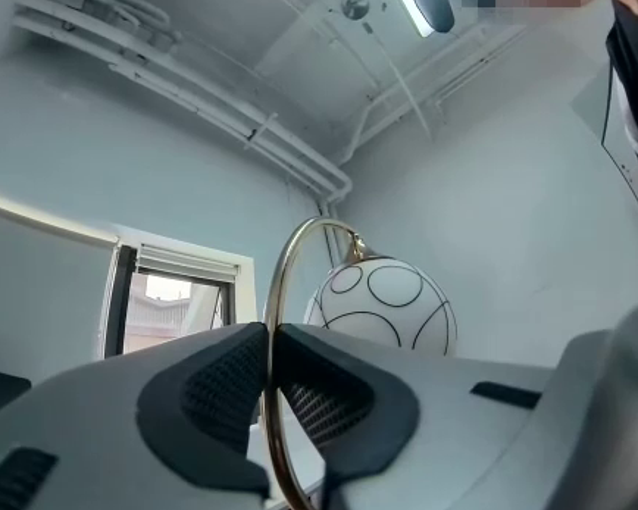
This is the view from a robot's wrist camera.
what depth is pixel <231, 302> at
The camera is 145.6 cm from pixel <231, 302>.
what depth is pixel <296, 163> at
The camera is 192.5 cm from pixel <296, 163>.
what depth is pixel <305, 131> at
The camera is 231.0 cm from pixel <305, 131>.
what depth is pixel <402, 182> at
The camera is 228.3 cm from pixel <402, 182>.
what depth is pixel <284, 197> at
The camera is 200.3 cm from pixel <284, 197>.
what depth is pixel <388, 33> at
The camera is 151.5 cm from pixel <388, 33>.
